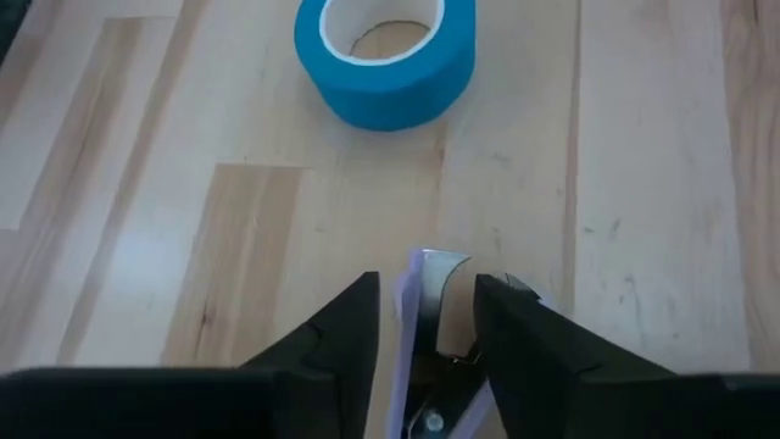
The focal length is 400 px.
(1) Which gripper-frame move puts the fingers right at the tape in meters?
Solution: Left by 0.011 metres, up by 0.050 metres and forward by 0.036 metres.
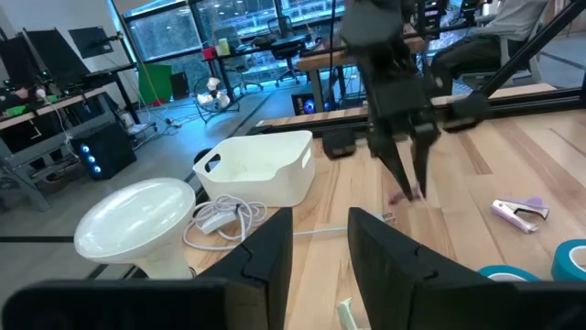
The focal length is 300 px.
(2) Which gripper-frame move puts the fingers right at the white lamp in meters?
Solution: Left by 0.131 metres, down by 0.062 metres and forward by 0.089 metres.
